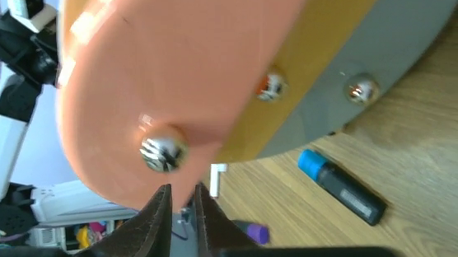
the blue-capped marker real width	2.6 cm.
the shiny round knob at (164,149)/the blue-capped marker closer to camera	The shiny round knob.
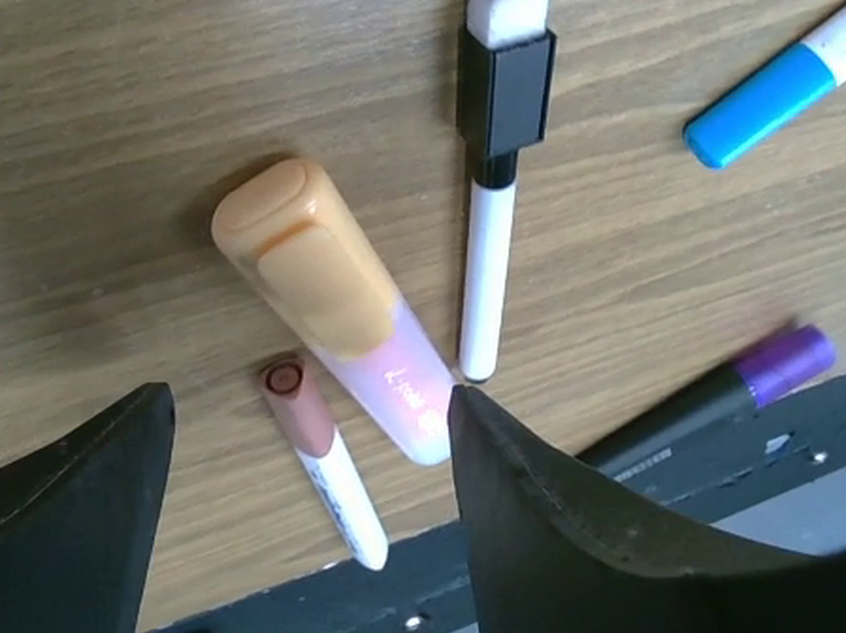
the blue cap real width	1.3 cm.
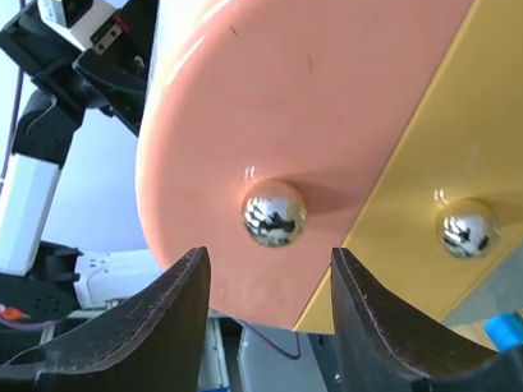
the shiny round knob at (274,211) real width	2.1 cm.
